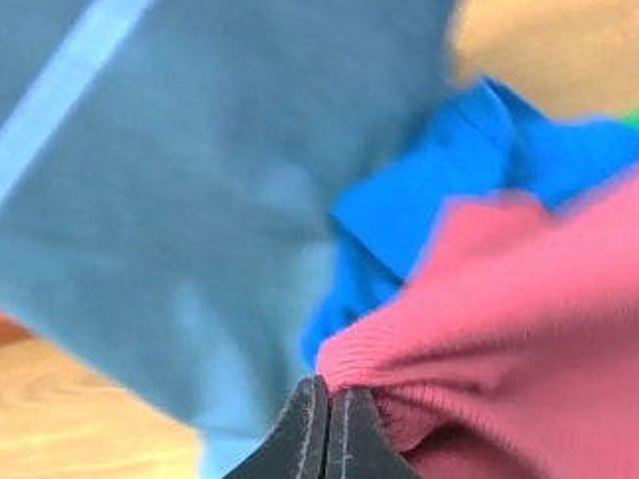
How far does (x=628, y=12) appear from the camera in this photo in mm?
478

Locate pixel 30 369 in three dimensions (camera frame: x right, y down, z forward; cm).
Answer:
(-22.2, 10.1, 60.4)

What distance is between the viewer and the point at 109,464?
1.773ft

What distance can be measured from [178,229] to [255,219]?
0.130ft

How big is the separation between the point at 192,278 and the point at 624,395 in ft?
0.883

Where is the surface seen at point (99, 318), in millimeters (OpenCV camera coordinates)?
(-110, 40, 392)

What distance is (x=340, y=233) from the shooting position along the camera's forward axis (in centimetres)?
42.2

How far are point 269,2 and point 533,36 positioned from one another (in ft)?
0.774

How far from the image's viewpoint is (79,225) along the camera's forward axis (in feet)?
1.195

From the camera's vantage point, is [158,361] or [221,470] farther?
[221,470]

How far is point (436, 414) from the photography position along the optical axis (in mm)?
155

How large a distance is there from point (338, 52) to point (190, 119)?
0.246 ft

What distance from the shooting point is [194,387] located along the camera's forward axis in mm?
435

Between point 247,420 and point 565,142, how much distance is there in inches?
9.13

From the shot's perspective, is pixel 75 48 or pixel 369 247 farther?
pixel 369 247

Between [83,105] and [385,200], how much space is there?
0.156 metres

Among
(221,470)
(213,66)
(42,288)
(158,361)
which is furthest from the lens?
(221,470)

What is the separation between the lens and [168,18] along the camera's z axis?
31.7cm

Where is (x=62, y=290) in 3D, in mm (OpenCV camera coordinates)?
(-122, 25, 375)

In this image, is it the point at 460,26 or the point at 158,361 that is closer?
the point at 158,361

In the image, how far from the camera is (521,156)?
0.393m

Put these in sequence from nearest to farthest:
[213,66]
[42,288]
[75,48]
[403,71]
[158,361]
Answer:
[75,48]
[213,66]
[42,288]
[403,71]
[158,361]

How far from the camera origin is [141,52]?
322 mm
